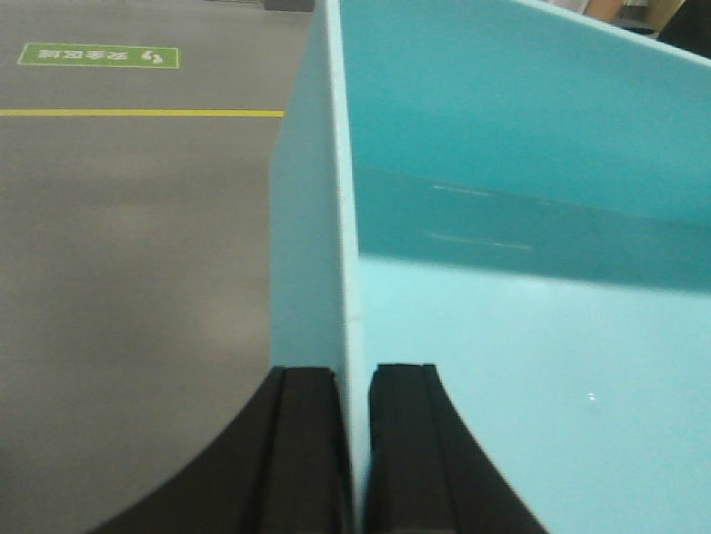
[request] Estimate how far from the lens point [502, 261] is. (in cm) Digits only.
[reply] 27.2
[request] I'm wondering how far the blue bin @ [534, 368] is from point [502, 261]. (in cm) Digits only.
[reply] 5.4
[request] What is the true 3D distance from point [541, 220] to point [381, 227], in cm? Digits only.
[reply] 8.9
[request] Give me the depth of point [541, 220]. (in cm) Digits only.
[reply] 28.2
